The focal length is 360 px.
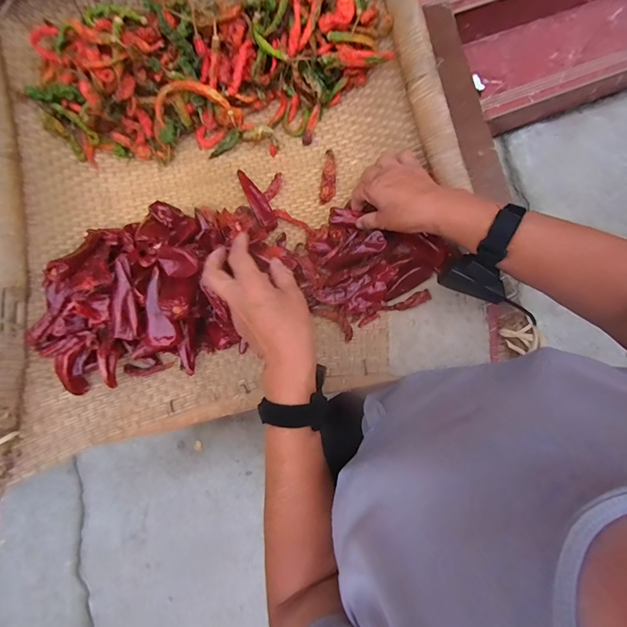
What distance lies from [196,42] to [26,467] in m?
0.570

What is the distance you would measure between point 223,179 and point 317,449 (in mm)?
408

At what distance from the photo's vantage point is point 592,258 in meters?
0.325

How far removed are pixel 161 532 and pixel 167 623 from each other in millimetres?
242

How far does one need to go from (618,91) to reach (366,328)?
1.802 metres

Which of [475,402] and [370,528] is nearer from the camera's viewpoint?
[370,528]

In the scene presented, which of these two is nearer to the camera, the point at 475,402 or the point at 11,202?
the point at 475,402

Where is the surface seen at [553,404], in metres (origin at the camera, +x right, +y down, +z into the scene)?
(0.149, 0.057, 0.223)

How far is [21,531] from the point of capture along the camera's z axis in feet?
3.453

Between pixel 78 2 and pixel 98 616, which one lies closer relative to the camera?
pixel 78 2

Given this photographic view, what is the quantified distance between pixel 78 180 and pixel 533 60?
1594mm

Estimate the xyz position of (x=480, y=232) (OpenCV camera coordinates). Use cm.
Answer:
(17.1, -8.3, 36.8)

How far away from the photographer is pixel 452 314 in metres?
0.473

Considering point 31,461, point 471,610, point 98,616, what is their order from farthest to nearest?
1. point 98,616
2. point 31,461
3. point 471,610

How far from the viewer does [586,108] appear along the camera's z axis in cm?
146.0

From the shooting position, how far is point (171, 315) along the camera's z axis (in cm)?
41.1

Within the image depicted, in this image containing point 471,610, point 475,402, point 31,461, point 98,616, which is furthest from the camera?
point 98,616

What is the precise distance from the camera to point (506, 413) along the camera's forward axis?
0.239 m

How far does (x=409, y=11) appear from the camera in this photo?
0.456 m

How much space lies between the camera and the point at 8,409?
0.403 metres

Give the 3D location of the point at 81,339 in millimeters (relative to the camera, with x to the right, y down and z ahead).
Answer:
(-271, 30, 421)

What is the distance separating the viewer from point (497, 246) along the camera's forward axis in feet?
1.186

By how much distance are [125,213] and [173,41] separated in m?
0.238
